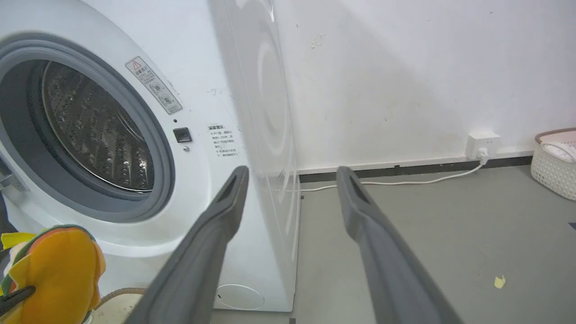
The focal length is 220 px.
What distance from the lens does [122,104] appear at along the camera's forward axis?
0.996 ft

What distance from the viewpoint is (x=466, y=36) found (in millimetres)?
645

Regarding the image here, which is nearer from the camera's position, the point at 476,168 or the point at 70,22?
the point at 70,22

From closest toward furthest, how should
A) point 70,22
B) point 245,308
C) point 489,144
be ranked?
point 70,22, point 245,308, point 489,144

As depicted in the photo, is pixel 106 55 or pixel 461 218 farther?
pixel 461 218

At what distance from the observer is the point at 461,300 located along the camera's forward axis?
487mm

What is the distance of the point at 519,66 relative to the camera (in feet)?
2.193

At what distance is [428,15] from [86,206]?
39.21 inches

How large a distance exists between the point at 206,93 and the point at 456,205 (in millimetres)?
838

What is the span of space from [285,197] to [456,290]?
18.46 inches

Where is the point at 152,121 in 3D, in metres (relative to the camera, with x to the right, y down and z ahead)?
(-0.193, -0.054, 0.317)

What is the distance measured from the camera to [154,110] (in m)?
0.309

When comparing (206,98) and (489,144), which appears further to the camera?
(489,144)

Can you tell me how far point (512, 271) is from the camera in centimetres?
51.4

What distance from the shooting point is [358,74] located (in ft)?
2.392

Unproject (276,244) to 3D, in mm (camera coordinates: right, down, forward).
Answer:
(-17, 158, 408)

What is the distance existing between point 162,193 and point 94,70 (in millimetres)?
208

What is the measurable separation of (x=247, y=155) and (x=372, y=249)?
0.251 meters

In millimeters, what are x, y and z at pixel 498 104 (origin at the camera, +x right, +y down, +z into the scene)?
(739, -189, 733)

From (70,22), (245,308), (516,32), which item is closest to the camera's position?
(70,22)

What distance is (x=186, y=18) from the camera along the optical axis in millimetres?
229

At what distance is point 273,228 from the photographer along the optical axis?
15.66 inches

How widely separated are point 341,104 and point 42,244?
78.5 cm
